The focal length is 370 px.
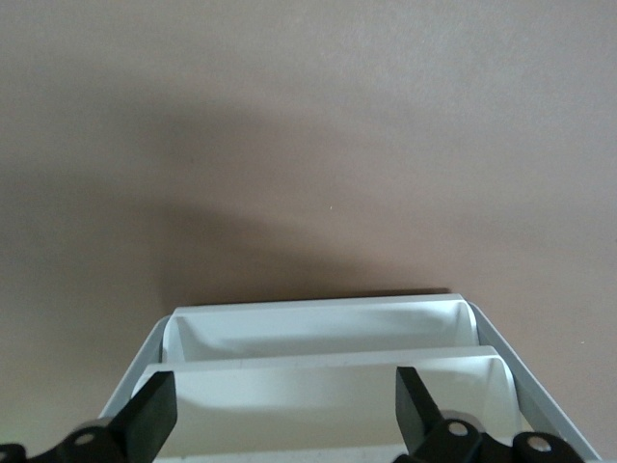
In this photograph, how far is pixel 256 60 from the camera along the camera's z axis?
0.260m

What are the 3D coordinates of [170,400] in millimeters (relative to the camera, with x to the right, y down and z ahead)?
(-55, 64, 144)

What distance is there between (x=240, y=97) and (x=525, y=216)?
25.1 centimetres

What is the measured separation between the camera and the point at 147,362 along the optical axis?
0.279 metres

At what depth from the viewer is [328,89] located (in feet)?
0.882

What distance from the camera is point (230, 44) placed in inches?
10.05

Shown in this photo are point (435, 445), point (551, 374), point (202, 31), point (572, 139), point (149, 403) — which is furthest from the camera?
point (551, 374)

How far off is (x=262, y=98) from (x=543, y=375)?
386 millimetres

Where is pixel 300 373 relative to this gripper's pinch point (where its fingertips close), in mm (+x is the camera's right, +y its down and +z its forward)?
(2, 34, 97)

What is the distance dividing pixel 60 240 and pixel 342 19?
279mm

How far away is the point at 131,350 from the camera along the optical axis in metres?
0.351

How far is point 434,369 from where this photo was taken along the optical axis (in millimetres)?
260

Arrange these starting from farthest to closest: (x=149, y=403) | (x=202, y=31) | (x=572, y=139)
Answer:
(x=572, y=139)
(x=202, y=31)
(x=149, y=403)

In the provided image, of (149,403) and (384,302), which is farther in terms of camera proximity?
(384,302)

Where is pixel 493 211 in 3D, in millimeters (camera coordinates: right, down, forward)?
(152, -20, 311)

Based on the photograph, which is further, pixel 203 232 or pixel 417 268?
pixel 417 268

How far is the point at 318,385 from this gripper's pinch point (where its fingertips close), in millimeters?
111

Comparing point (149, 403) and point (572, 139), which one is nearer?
point (149, 403)

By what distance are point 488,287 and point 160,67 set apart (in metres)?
0.324

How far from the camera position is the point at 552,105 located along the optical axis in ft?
0.917

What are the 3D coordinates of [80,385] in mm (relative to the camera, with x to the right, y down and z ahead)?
(-227, 147, 364)

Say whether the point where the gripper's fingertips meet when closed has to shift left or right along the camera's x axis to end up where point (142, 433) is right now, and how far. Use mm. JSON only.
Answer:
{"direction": "left", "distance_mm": 45}

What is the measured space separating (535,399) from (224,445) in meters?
0.215

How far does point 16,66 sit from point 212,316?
228mm

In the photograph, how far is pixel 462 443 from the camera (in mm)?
98

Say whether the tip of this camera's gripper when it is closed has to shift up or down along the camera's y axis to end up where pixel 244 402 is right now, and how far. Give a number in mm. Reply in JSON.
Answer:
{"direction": "down", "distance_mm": 58}

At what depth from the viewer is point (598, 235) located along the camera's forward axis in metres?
0.324
